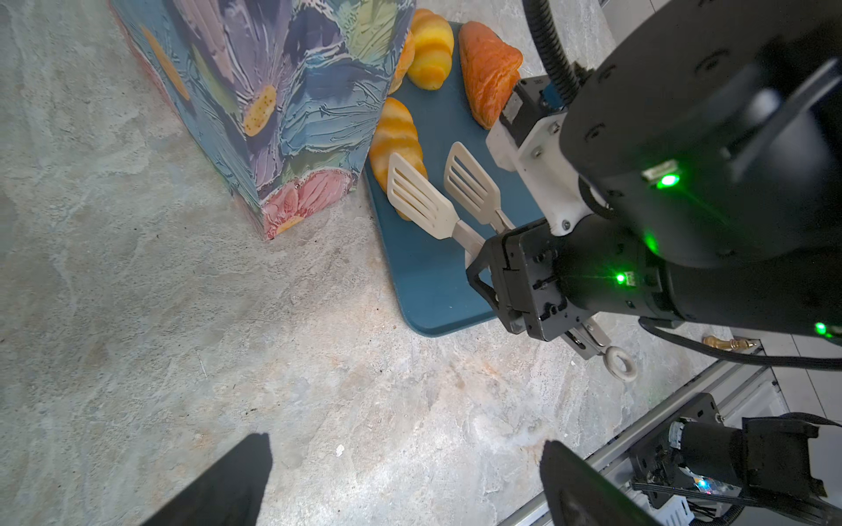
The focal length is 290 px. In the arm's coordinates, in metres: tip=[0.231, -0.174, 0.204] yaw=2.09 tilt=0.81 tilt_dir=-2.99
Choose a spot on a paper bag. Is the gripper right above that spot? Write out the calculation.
Paper bag: pixel (273, 91)
Where the gripper would land: (327, 396)
Offset right in the image ≈ -0.056 m
Offset up in the image ≈ 0.146 m
Image right, in the arm's axes = (cos(yaw), sin(yaw)) = (cos(2.09), sin(2.09)) = (-0.496, 0.868)
Image up, in the arm's axes = (-sin(yaw), cos(yaw)) = (-0.868, -0.496)
Move = offset right × image right + offset up × image up = -0.056 × (-0.496, 0.868) + 0.146 × (-0.868, -0.496) = (-0.099, -0.121) m
New position = tip + move = (0.231, -0.174) + (-0.099, -0.121) = (0.132, -0.295) m
Distance to move = √((-0.099)² + (-0.121)²) = 0.156 m
Lined up (within 0.02 m)? 0.156 ≥ 0.02, so no
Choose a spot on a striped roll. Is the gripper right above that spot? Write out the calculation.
Striped roll: pixel (396, 136)
Where the gripper would land: (327, 396)
Offset right in the image ≈ 0.048 m
Offset up in the image ≈ 0.242 m
Image right, in the arm's axes = (cos(yaw), sin(yaw)) = (cos(2.09), sin(2.09)) = (-0.496, 0.868)
Image up, in the arm's axes = (-sin(yaw), cos(yaw)) = (-0.868, -0.496)
Move = offset right × image right + offset up × image up = 0.048 × (-0.496, 0.868) + 0.242 × (-0.868, -0.496) = (-0.234, -0.078) m
New position = tip + move = (0.231, -0.174) + (-0.234, -0.078) = (-0.003, -0.252) m
Distance to move = √((-0.234)² + (-0.078)²) = 0.247 m
Lined up (within 0.02 m)? 0.247 ≥ 0.02, so no
